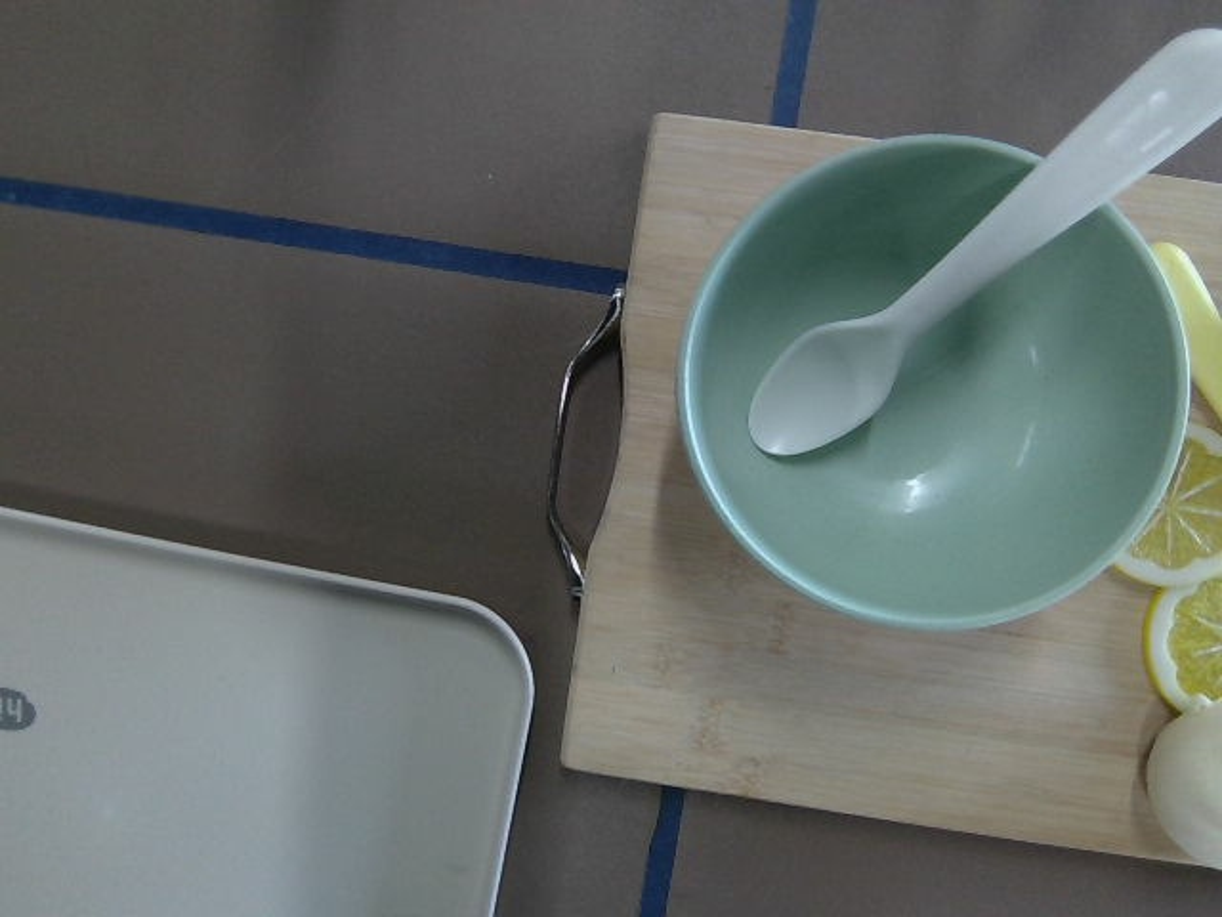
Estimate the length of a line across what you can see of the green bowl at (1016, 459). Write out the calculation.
Physical span ≈ 13.5 cm
Opposite edges: (723, 246), (1143, 522)
Span in the image = sqrt((1143 - 723)^2 + (522 - 246)^2) = 503 px
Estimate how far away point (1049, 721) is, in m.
0.309
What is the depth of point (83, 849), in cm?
33.8
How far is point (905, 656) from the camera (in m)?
0.311
